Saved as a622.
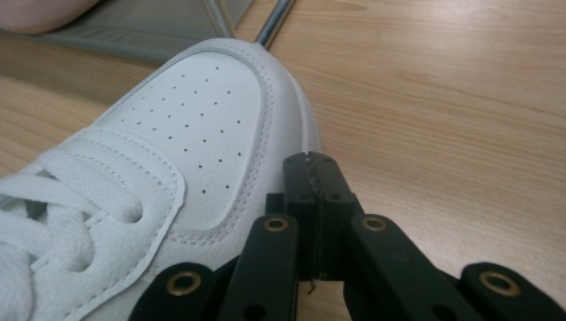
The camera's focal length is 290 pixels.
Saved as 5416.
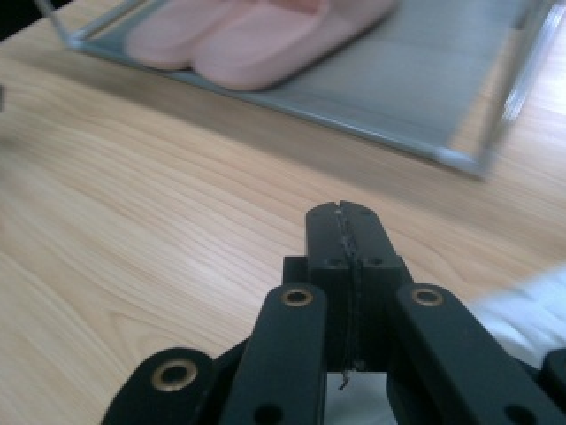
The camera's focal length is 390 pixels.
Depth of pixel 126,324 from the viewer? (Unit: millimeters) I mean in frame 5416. Roughly 236 millimetres.
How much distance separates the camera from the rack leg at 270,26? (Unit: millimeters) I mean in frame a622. That's 197 millimetres.
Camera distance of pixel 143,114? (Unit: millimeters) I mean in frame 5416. I'd estimate 365 millimetres.
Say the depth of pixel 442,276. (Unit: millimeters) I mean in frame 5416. It's 216 millimetres away.
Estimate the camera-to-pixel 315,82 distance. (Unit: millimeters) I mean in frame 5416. About 342 millimetres.
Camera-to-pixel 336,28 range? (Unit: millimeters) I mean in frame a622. 196 millimetres.
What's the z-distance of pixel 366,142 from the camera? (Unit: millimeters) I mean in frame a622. About 154 millimetres from the camera.
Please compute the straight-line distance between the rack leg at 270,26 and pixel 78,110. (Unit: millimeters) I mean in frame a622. About 153 millimetres.
